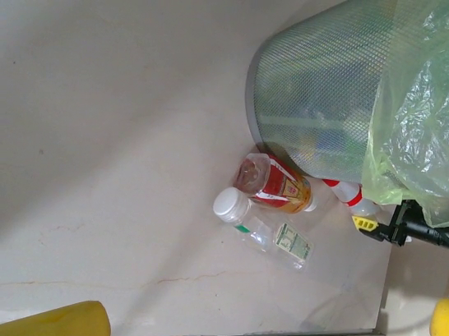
Query: What is the depth value of the white cap at (x=231, y=203)?
Result: About 37.1 cm.
Query: What's the minimum gripper opening that fits around the white-capped bottle at (x=266, y=230)?
Result: roughly 4.9 cm
Query: For a two-finger grasp, how wide is the white cap at (x=231, y=203)?
Result: My estimate is 3.9 cm.
Query: How much is the distance from the white cap at (x=231, y=203) to the white-capped bottle at (x=266, y=230)?
Result: I'd say 6.3 cm.
